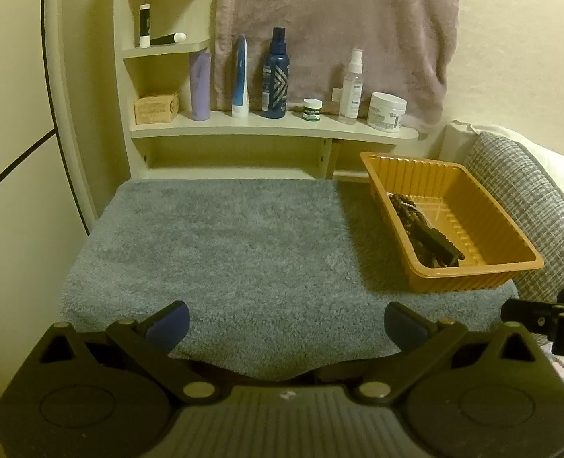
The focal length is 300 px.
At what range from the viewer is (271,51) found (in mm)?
402

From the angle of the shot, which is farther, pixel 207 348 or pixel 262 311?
pixel 262 311

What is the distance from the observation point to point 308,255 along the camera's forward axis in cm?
35.6

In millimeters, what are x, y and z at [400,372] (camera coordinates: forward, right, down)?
(64, 29, 36)

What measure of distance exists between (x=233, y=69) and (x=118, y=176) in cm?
31.9

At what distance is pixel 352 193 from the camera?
1.543 feet

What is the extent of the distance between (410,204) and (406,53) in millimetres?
270

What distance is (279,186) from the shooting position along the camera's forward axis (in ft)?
1.55

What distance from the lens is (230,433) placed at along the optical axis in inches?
1.79

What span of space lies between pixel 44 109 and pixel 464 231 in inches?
28.99

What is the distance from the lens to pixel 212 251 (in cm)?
34.8

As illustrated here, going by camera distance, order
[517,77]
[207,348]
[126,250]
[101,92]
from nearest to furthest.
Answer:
1. [207,348]
2. [126,250]
3. [101,92]
4. [517,77]

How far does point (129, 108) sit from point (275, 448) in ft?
1.57

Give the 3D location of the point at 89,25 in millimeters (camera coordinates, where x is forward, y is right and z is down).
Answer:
(349, -335, -352)

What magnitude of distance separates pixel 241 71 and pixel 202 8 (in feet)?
0.46

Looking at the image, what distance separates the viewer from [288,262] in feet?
1.13

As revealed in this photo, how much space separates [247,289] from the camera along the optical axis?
0.31 m

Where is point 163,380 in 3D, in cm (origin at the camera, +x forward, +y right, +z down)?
(6.1, -2.8, 3.6)

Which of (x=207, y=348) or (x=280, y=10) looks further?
(x=280, y=10)

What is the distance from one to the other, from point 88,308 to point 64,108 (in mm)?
377

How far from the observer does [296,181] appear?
0.48m

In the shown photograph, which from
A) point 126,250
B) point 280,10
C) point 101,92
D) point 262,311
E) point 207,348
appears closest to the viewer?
point 207,348
